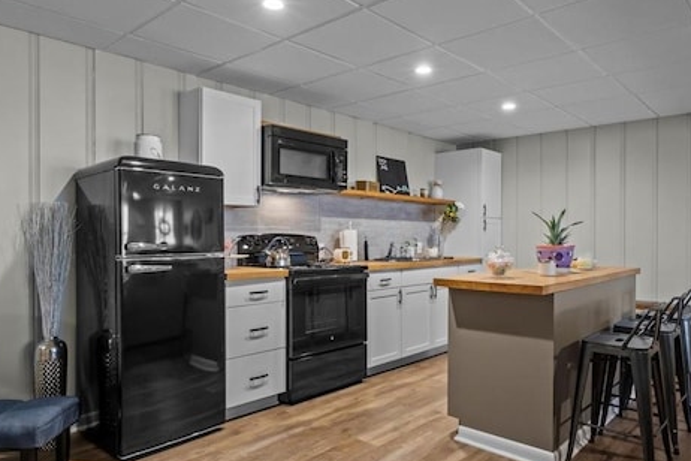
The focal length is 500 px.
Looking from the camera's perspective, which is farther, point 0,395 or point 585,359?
point 0,395

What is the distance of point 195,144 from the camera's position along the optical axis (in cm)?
378

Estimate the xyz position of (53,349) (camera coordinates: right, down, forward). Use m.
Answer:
(-1.69, 0.70, 3.04)

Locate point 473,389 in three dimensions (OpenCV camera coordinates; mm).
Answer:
(766, 953, 2917)

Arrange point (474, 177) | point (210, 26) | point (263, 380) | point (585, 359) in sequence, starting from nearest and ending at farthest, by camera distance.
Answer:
point (585, 359), point (210, 26), point (263, 380), point (474, 177)

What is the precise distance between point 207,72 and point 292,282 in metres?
1.70

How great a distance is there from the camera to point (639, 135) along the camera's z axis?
16.7ft

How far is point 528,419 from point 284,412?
1.74m

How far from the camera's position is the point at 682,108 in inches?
180

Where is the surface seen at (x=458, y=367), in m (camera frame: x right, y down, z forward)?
(0.69, 0.84, 3.00)

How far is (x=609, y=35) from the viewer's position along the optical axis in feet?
9.84

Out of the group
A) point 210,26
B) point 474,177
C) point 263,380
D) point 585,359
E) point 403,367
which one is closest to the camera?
point 585,359

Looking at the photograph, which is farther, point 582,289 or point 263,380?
point 263,380

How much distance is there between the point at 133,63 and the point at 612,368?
12.4 feet

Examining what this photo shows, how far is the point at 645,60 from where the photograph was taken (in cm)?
340

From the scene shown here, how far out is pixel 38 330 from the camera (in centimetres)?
323

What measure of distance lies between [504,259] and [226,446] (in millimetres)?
2025

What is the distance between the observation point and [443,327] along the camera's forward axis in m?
5.25

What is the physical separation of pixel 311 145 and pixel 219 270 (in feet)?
5.08

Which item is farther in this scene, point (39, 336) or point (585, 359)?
point (39, 336)

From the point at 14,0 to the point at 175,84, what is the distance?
1.17 m

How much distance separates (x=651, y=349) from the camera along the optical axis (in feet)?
8.16

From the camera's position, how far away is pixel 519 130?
18.9ft
